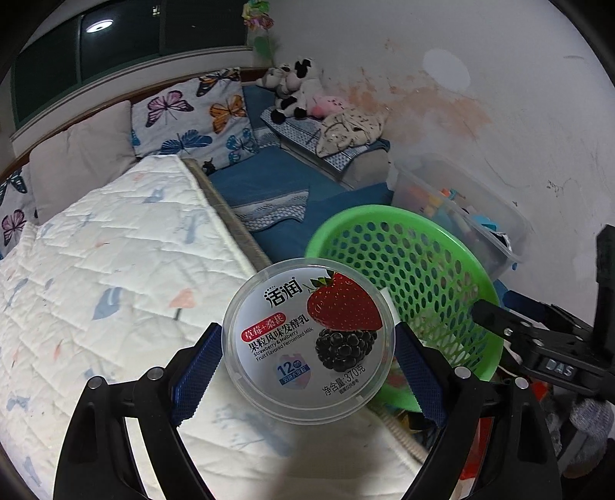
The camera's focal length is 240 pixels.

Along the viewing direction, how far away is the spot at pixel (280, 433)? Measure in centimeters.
13.8 centimetres.
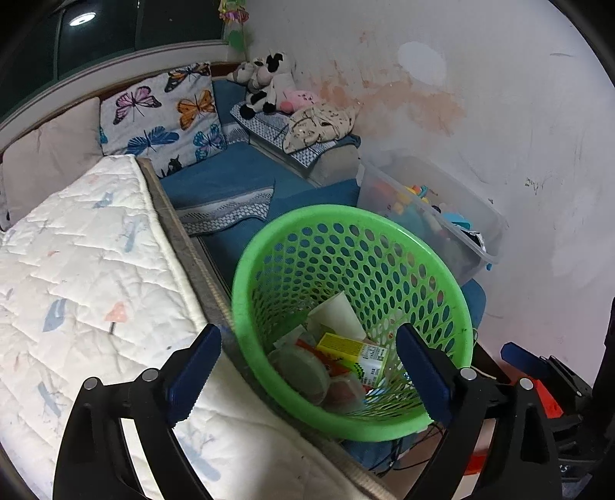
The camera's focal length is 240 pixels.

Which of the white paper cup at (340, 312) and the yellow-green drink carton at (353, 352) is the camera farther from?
The white paper cup.
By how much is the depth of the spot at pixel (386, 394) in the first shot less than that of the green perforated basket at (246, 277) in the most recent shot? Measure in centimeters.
4.3 centimetres.
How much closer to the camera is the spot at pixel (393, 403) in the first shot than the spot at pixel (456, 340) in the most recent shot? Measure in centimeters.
7.0 centimetres.
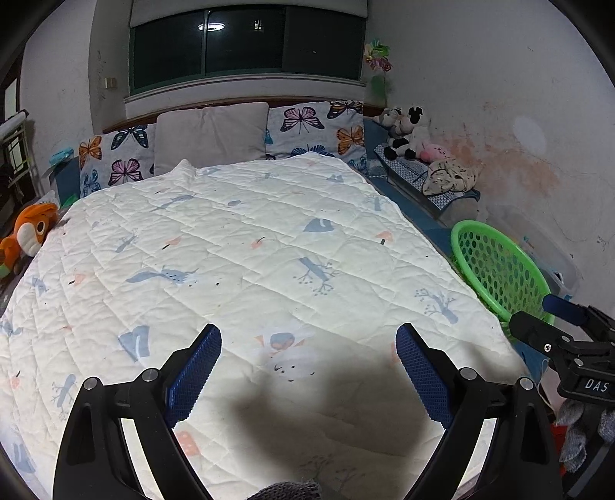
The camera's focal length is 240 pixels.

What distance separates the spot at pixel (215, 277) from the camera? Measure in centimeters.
25.6 centimetres.
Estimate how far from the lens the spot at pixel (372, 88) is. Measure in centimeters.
153.0 centimetres.
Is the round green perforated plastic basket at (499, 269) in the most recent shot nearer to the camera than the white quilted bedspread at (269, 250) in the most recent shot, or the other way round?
The white quilted bedspread.
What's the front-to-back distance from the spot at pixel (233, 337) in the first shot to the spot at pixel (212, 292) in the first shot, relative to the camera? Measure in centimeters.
10.5 centimetres.
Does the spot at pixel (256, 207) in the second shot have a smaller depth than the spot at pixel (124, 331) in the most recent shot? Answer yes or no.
No.
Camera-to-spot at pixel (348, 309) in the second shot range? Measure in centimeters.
36.6 centimetres.
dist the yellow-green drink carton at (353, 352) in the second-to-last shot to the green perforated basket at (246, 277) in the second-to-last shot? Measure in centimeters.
18.7 centimetres.
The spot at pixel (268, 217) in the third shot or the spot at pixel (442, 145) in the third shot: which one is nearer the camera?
The spot at pixel (268, 217) in the third shot.
